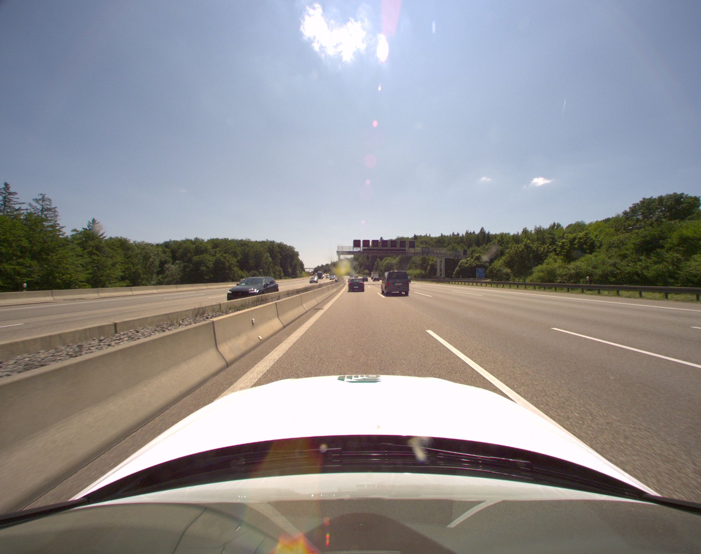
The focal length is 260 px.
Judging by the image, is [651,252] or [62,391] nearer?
[62,391]

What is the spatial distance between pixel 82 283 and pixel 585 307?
70.4 meters

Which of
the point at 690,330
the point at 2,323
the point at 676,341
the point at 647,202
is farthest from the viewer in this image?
the point at 647,202

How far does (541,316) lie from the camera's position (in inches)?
366

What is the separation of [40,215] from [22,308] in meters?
52.3

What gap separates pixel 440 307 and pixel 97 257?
73.2 m

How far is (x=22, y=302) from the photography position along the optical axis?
18.5 m

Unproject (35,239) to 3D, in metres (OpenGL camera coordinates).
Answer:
(-57.77, 6.45, -47.29)

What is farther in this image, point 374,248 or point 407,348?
point 374,248

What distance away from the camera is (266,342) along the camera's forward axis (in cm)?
621

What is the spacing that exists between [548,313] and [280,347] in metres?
9.94

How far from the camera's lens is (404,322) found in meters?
8.68

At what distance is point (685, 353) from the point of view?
4860mm

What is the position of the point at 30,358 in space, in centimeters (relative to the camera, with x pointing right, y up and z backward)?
(-405, -102, -327)

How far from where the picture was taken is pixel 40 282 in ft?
143

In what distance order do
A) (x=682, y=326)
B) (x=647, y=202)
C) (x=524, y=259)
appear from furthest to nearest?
(x=647, y=202) > (x=524, y=259) > (x=682, y=326)

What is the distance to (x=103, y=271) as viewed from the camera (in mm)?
53605

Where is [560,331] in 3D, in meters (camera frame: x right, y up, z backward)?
(5.36, -1.44, -6.84)

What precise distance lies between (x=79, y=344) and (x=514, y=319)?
1068 centimetres

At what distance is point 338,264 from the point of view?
179 feet

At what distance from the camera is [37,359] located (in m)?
3.23

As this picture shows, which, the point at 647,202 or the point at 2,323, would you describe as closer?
the point at 2,323

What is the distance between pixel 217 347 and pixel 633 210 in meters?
92.7
